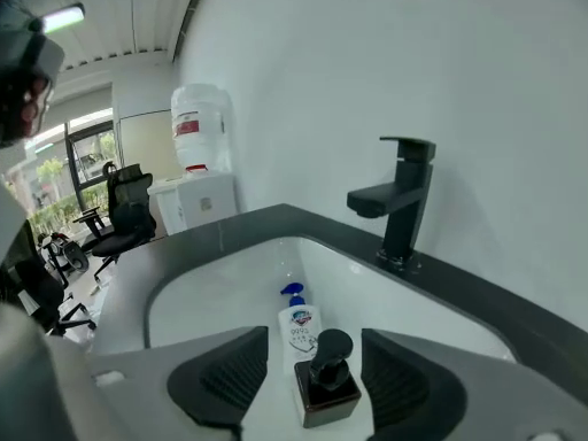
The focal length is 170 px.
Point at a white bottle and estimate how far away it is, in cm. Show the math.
Location: (300, 322)
Opposite edges: (280, 329), (320, 324)
Size in pixels = √((320 - 280)² + (329 - 324)²) = 40 px
True size ≈ 6.7 cm
Depth = focal length × true size / size in pixels = 170 × 6.7 / 40 = 28.5 cm
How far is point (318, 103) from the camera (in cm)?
34.0
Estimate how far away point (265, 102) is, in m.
0.46
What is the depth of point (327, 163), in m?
0.39
